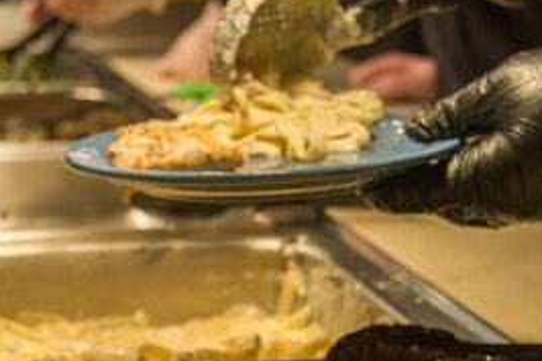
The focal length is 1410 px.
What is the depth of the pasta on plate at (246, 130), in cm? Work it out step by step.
Edge pixels: (111, 142), (384, 112)
True span ~ 32.0 cm
Span in pixels = sqrt((384 - 111)**2 + (142 - 112)**2) = 275 px
Distance from the camera = focal length * true span / span in pixels = 1410 * 32.0 / 275 = 164.1 cm
